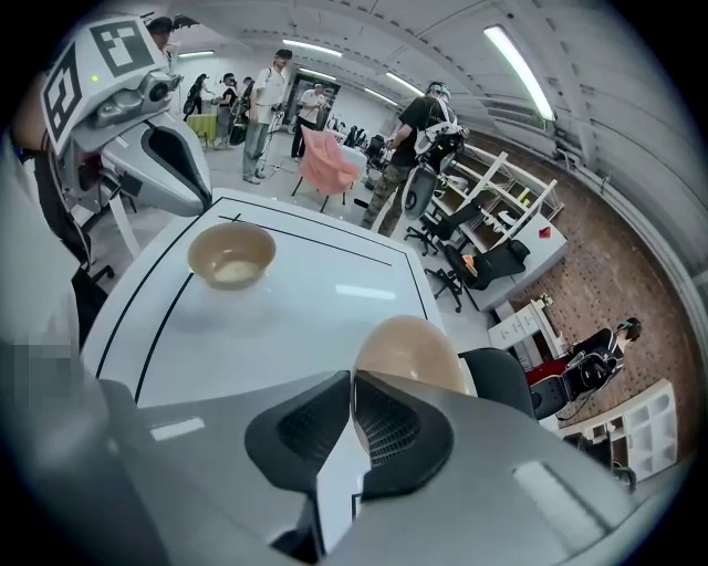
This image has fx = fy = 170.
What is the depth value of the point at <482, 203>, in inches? 74.4 inches
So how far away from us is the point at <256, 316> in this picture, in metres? 0.207 metres
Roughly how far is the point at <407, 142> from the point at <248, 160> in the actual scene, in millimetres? 1965 millimetres
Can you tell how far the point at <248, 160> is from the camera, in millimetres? 1669 millimetres
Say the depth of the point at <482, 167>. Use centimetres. 245.1 centimetres
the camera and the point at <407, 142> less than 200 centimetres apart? Yes
